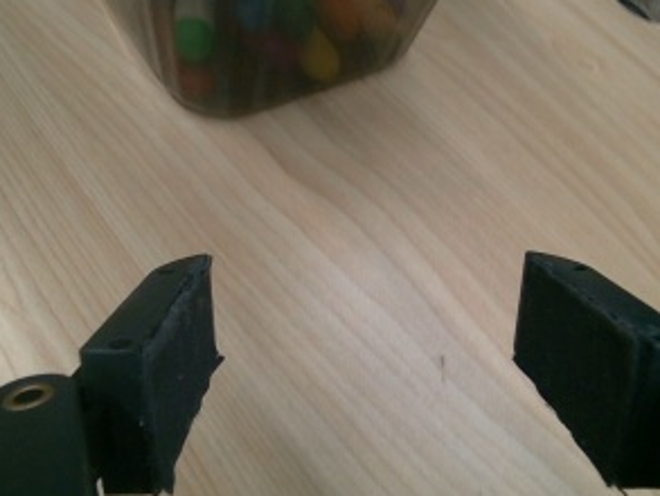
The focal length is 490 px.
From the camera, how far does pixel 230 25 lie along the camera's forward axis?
16.1 cm

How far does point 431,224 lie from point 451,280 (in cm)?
2.6

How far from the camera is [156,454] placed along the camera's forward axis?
6.9 centimetres

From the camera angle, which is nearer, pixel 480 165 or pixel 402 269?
pixel 402 269

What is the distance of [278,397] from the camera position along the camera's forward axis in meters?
0.162

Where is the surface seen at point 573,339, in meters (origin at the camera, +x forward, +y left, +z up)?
(0.082, -0.041, -0.015)

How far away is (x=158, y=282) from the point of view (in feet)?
0.284

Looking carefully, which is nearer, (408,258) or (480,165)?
(408,258)

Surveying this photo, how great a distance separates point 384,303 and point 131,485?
4.98 inches

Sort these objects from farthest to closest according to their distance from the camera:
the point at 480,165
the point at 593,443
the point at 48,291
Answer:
1. the point at 480,165
2. the point at 48,291
3. the point at 593,443

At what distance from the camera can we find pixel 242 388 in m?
0.161

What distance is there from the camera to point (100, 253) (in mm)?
169

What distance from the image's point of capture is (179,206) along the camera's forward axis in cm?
18.3

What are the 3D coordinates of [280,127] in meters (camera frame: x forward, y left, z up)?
(0.209, 0.021, 0.051)

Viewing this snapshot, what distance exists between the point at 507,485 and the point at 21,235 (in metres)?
0.187

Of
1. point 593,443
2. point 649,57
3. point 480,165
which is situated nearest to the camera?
point 593,443

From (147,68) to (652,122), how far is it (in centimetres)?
26.1

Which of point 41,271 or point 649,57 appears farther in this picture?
point 649,57

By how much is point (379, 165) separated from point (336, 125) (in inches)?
1.05

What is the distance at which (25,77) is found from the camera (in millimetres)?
192

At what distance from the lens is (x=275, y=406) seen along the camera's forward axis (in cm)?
16.1

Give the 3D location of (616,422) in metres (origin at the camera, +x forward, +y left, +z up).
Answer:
(0.072, -0.042, -0.026)

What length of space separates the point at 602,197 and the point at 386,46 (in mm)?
126
